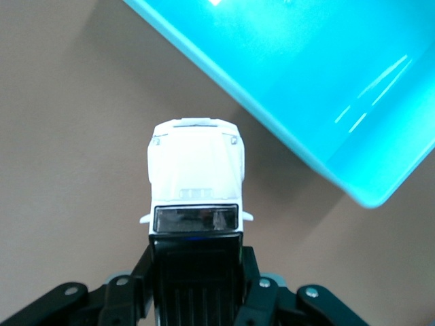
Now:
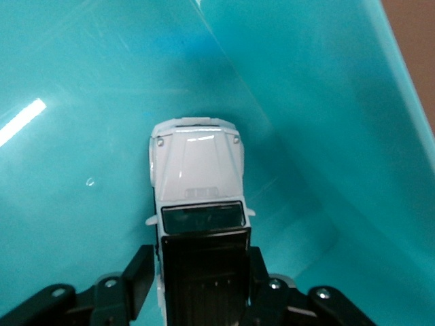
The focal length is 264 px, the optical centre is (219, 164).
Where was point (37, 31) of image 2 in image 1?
out of view
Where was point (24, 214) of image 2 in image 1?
[254, 26]
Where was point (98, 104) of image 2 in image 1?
out of view
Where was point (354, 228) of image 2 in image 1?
out of view
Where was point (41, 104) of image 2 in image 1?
out of view
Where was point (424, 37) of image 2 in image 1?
out of view
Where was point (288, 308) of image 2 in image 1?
on the gripper
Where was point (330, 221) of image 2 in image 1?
out of view
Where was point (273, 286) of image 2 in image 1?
on the gripper
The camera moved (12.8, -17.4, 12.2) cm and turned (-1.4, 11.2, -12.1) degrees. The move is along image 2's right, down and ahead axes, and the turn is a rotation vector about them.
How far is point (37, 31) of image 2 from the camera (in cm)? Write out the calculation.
Same point in image 1: out of view, so can't triangulate
Depth by eye ≈ 13.4 cm
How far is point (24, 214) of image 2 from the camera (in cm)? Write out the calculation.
Same point in image 1: (254, 26)
Lens distortion: small
Corrected for the turn = (254, 26) rotated by (1.4, -11.2, 12.1) degrees = (231, 25)
Disparity in x = 231 - 24 = 207 px
Pixels from centre = 231 - 219 = 12 px
Depth = (focal length * move right - pixels from centre * move ahead) / disparity = (264 * 12.8 - 12 * 12.2) / 207 = (3379.2 - 146.4) / 207 = 3232.8 / 207 = 15.6 cm
